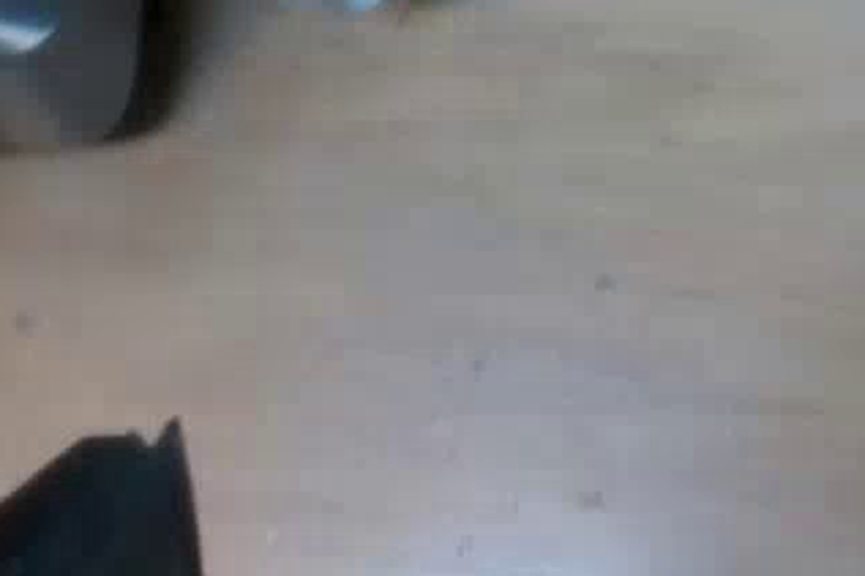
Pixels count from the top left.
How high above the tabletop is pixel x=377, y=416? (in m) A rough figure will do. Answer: 0.00 m
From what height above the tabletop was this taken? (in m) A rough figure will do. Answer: 0.37 m
